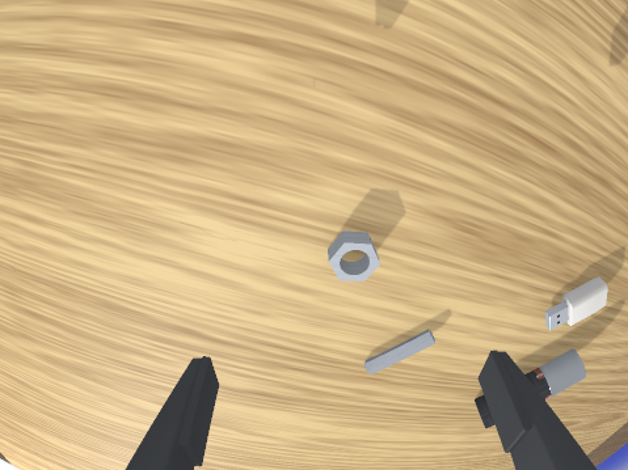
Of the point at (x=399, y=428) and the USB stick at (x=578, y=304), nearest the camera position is the USB stick at (x=578, y=304).
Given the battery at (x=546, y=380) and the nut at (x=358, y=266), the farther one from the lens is the battery.
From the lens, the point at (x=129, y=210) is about 12.0cm away.
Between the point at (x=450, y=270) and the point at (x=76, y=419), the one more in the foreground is the point at (x=450, y=270).
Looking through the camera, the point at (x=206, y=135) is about 10.8cm away.
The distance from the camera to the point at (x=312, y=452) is 21.3cm.
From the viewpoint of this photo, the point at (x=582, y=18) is 8.3cm away.
